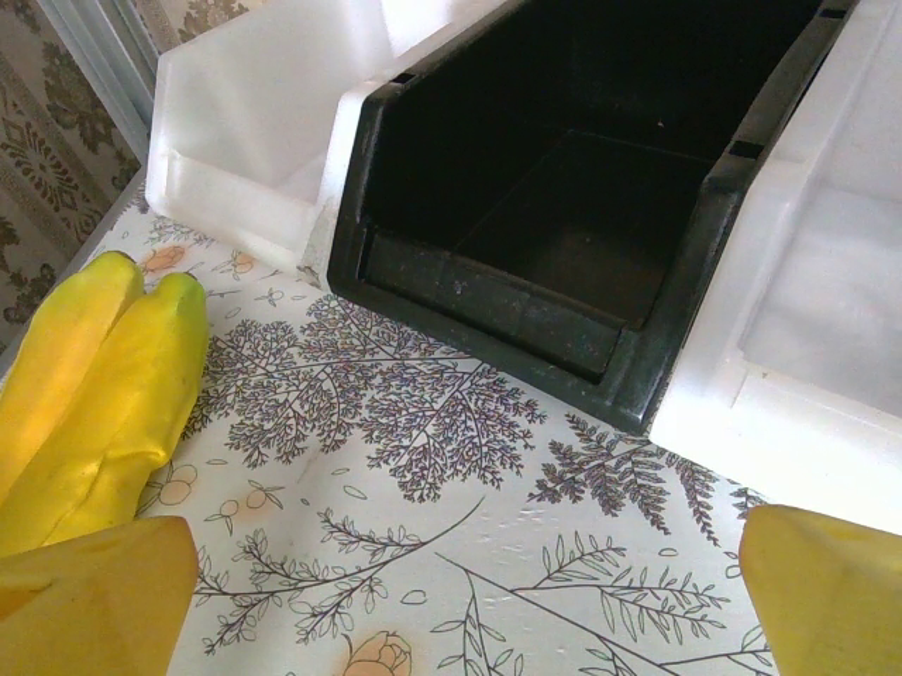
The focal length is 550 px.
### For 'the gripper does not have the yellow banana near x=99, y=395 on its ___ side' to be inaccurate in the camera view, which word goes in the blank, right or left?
Left.

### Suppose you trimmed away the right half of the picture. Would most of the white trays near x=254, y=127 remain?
Yes.

